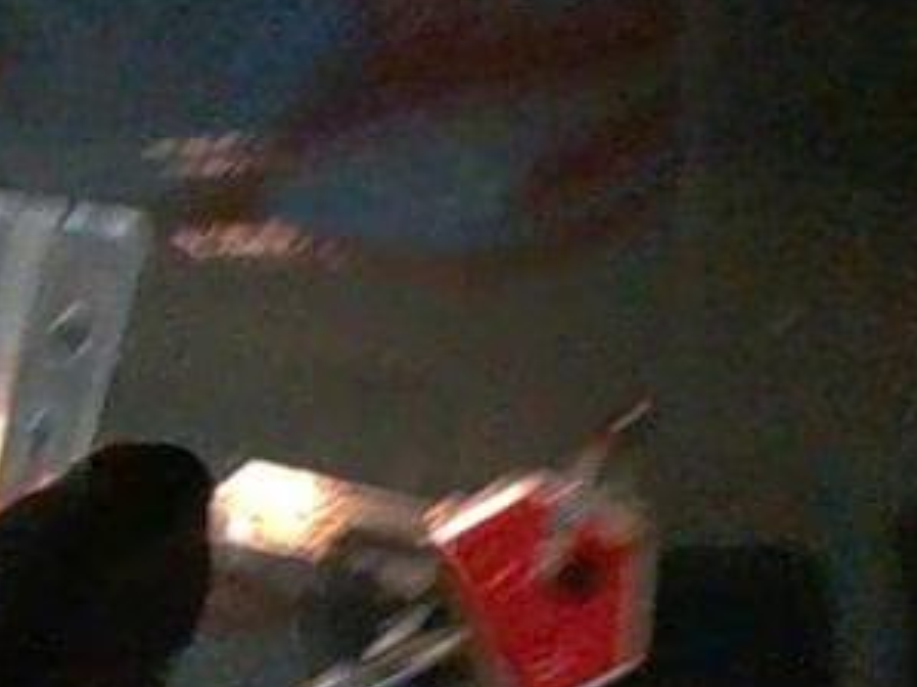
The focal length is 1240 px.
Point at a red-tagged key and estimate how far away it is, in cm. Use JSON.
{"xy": [547, 553], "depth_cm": 12.4}
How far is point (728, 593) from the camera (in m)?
0.123
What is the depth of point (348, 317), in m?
0.131
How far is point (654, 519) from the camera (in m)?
0.125
